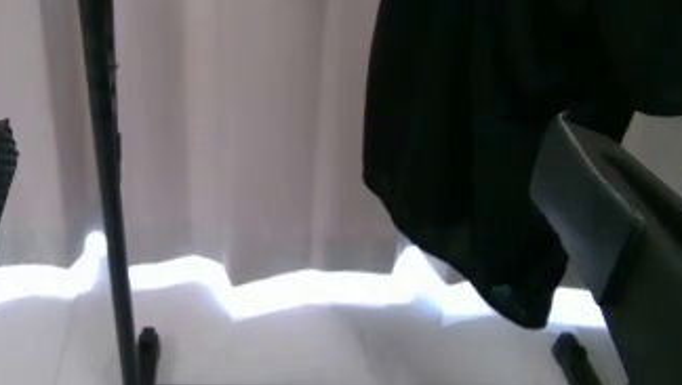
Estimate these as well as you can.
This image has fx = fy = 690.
closer one (point (525, 266), point (184, 287)): Point (525, 266)
depth to point (512, 383): 116.2cm
distance camera to point (190, 76): 113.9cm
point (603, 377) z-depth: 119.5cm
